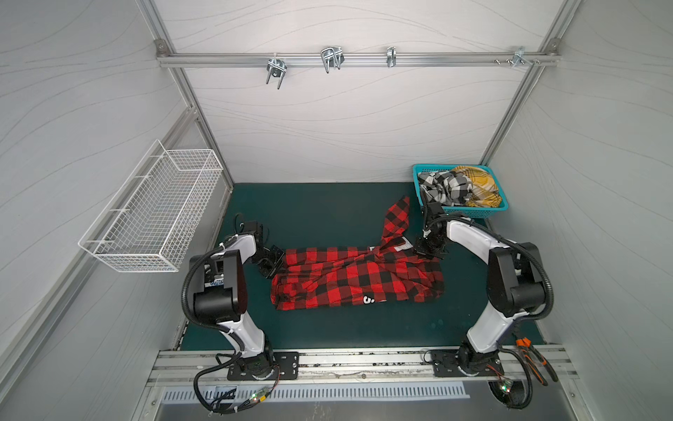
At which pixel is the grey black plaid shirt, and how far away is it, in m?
(454, 186), 1.078 m
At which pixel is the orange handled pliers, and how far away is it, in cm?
(520, 340), 78.6 cm
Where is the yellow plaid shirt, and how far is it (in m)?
(484, 193), 1.067 m
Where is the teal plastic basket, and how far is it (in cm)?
(475, 212), 105.7 cm
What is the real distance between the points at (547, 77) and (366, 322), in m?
1.011
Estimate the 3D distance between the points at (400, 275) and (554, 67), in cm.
84.6
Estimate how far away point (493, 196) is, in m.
1.053
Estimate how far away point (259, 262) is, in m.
0.767
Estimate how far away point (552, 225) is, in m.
0.817
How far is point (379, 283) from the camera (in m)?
0.897
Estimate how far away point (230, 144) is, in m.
1.105
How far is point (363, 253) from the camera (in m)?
0.943
